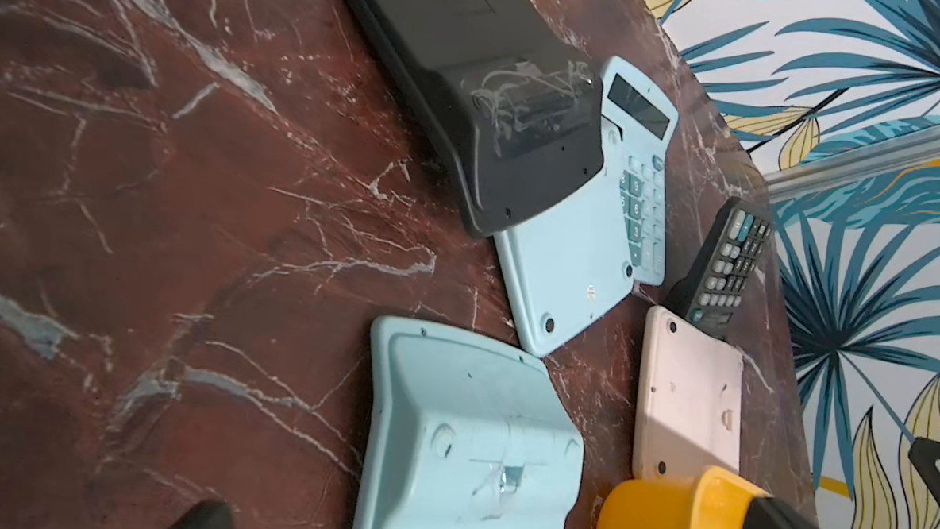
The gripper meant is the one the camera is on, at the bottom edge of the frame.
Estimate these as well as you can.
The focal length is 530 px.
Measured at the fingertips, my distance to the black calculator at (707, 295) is 39.5cm.
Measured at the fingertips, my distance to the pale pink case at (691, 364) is 35.6cm.
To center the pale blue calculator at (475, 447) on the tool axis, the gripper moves 0.5cm left and 8.2cm down.
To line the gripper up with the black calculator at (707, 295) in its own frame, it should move 18.4cm right and 16.6cm down.
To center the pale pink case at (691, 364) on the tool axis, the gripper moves 15.8cm right and 19.0cm down.
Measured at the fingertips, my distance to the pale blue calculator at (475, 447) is 12.0cm.
